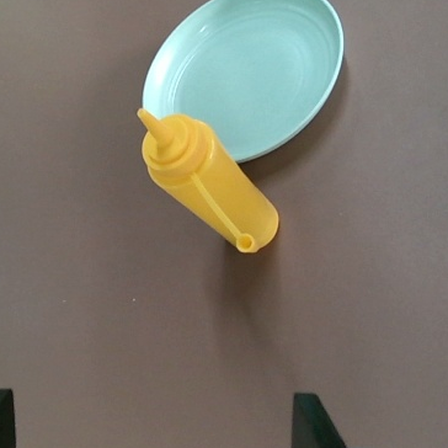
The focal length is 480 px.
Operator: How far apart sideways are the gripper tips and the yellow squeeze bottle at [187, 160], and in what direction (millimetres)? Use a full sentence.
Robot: The side offset from the fingertips to the yellow squeeze bottle at [187, 160] works out to 11 mm to the right.
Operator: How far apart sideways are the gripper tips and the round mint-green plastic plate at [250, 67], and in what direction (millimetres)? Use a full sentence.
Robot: The side offset from the fingertips to the round mint-green plastic plate at [250, 67] works out to 73 mm to the right.
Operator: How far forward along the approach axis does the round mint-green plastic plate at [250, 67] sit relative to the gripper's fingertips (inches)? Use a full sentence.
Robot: In the gripper's forward direction, the gap from the tips to the round mint-green plastic plate at [250, 67] measures 12.5 in.
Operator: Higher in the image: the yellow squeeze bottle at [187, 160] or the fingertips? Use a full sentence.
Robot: The yellow squeeze bottle at [187, 160] is higher in the image.
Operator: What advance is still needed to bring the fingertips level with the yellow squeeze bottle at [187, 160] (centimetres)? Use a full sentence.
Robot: In the gripper's forward direction, the gap from the tips to the yellow squeeze bottle at [187, 160] measures 11.6 cm.
